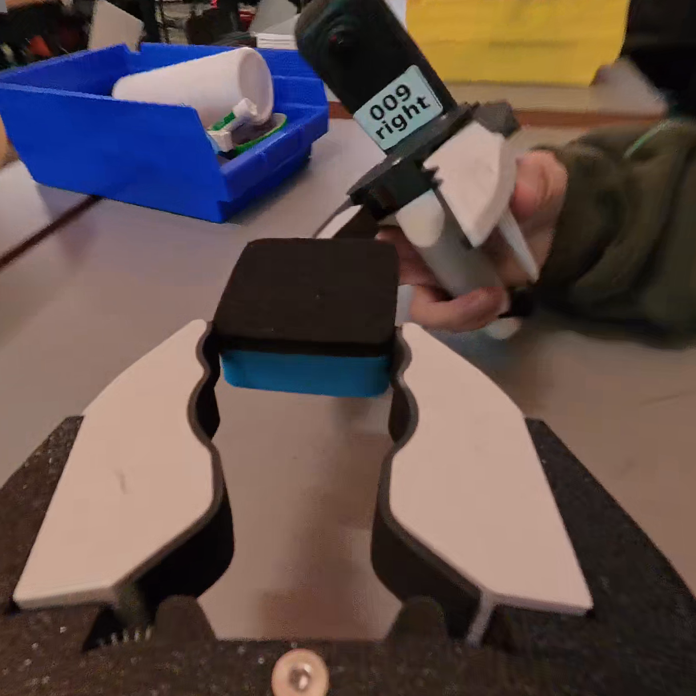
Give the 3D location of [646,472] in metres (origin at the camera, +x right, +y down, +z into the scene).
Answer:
(0.143, 0.061, 0.237)

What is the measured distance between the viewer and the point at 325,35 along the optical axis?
230mm

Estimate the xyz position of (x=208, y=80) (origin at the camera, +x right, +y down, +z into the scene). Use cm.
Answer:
(-14.7, -27.4, 47.2)

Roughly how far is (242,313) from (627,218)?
25.4 cm

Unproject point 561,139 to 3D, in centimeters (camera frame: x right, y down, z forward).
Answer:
(25.2, -25.0, 59.6)

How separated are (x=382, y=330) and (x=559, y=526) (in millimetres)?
63

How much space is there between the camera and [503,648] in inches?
2.36

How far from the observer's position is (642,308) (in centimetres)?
30.5

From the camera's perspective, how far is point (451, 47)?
0.697 m

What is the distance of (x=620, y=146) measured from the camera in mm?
291

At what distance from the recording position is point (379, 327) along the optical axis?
0.404 feet

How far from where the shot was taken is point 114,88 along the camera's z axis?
53.2 centimetres

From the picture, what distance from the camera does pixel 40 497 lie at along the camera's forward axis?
68 millimetres

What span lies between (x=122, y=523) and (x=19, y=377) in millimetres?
268

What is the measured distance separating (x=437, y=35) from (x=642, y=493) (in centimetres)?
68.9

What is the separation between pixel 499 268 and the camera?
9.60 inches
